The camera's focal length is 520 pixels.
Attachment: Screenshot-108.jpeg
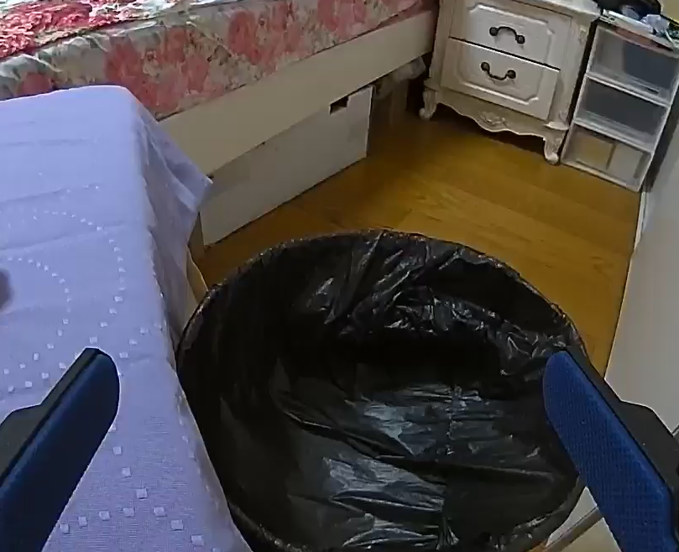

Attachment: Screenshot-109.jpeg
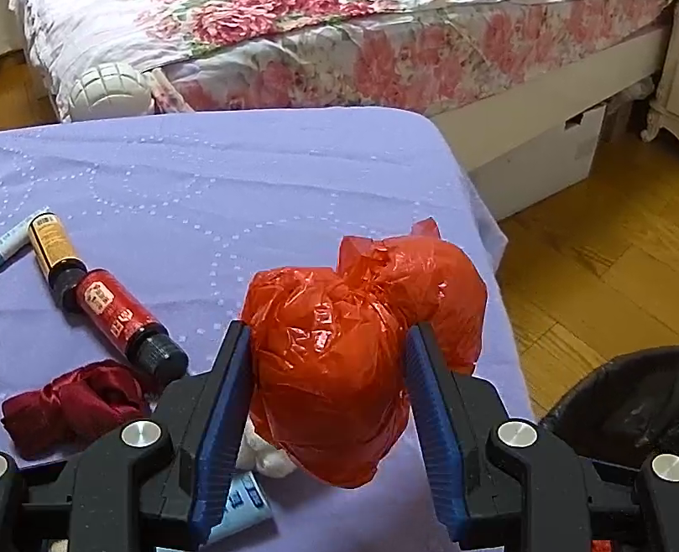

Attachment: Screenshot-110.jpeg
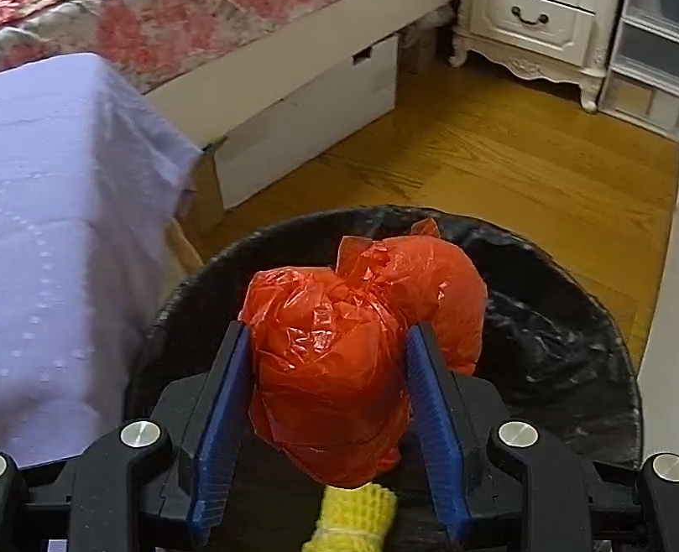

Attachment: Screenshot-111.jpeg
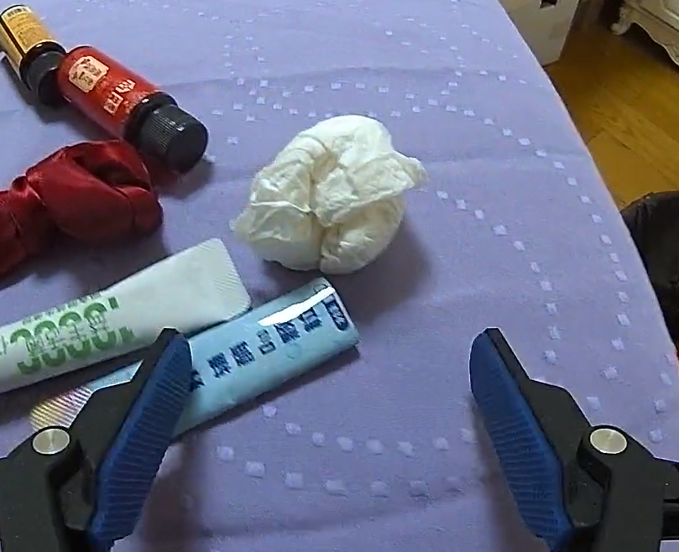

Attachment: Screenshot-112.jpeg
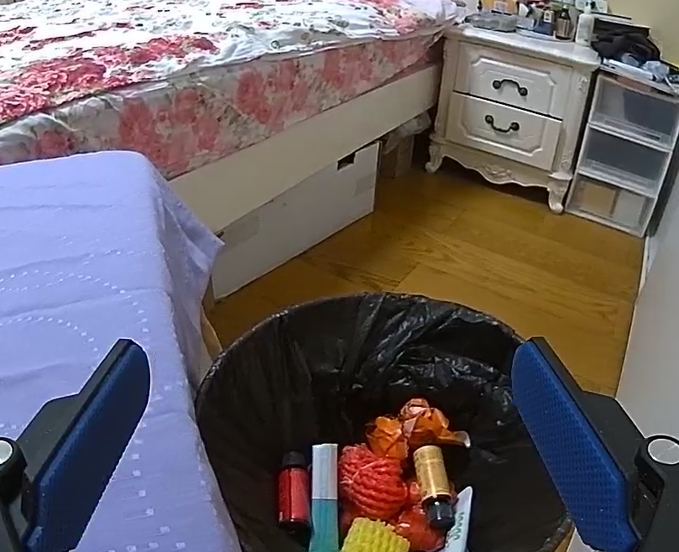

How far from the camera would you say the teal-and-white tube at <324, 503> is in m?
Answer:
roughly 0.367 m
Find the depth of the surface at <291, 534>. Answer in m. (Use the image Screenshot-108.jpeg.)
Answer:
roughly 0.316 m
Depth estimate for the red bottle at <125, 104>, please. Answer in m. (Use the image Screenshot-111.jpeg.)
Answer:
roughly 0.154 m
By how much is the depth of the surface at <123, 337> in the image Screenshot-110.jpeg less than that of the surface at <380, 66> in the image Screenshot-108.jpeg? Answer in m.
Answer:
1.210 m
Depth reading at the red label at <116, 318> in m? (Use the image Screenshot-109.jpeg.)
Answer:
roughly 0.219 m
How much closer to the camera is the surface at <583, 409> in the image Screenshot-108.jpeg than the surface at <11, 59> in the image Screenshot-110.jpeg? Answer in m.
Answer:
0.440 m
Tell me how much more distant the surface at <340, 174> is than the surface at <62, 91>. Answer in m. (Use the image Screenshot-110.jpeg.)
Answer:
roughly 0.947 m
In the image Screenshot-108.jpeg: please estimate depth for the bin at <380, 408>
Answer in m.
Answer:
roughly 0.403 m
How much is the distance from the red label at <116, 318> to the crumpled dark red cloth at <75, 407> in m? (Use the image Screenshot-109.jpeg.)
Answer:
roughly 0.053 m
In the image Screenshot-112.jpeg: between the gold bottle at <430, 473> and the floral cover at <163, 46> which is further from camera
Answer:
the floral cover
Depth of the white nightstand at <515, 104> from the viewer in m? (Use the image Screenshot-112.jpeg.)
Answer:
roughly 1.597 m
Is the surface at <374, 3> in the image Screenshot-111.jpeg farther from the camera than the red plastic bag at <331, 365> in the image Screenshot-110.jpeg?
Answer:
yep
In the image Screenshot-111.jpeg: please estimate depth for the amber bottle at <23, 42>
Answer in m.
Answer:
roughly 0.173 m
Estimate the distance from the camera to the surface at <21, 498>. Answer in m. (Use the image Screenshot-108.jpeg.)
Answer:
roughly 0.067 m
